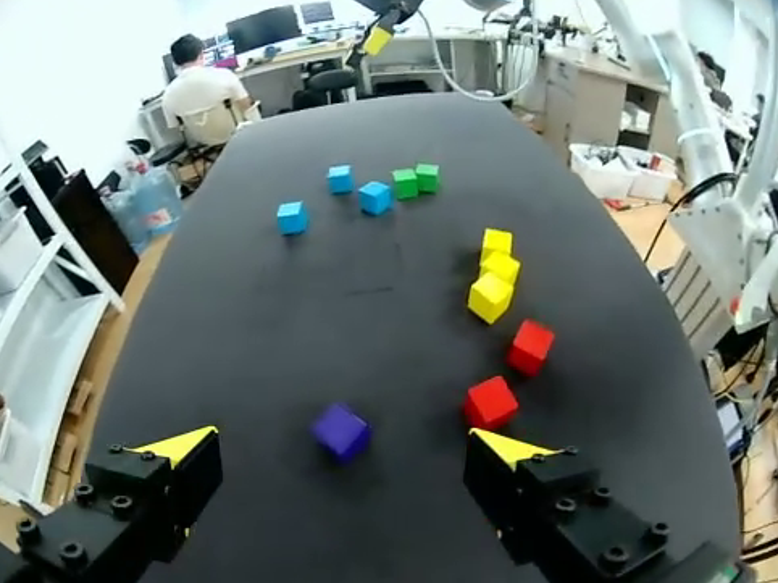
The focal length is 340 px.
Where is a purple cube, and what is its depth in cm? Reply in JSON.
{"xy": [338, 430], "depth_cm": 23.6}
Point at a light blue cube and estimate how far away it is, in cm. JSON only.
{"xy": [291, 213], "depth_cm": 42.2}
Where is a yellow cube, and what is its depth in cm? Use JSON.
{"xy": [489, 294], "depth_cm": 28.7}
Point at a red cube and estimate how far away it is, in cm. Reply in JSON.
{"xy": [531, 343], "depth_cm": 25.0}
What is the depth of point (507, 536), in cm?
6.5
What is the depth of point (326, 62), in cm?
203.4
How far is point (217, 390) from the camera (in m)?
0.307
